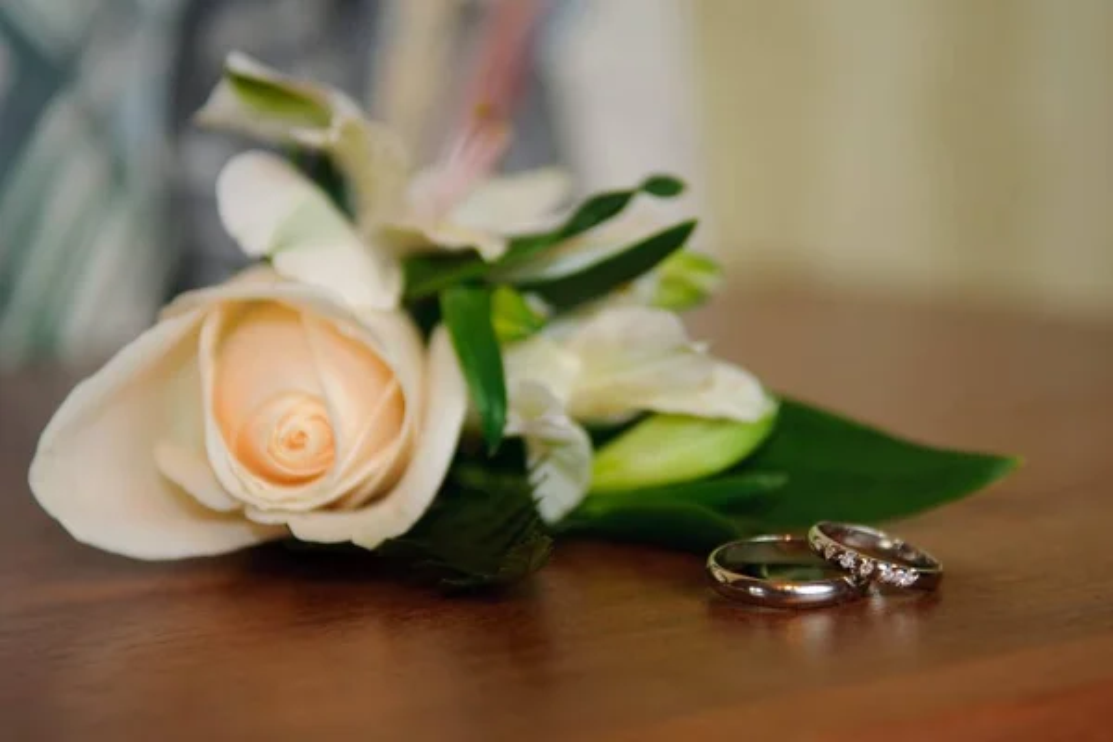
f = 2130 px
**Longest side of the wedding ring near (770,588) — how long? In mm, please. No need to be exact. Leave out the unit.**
21

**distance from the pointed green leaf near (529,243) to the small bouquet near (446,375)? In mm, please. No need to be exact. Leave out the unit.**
31

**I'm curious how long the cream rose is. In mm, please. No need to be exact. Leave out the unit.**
60

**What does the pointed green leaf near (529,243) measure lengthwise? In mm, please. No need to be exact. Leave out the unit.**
43

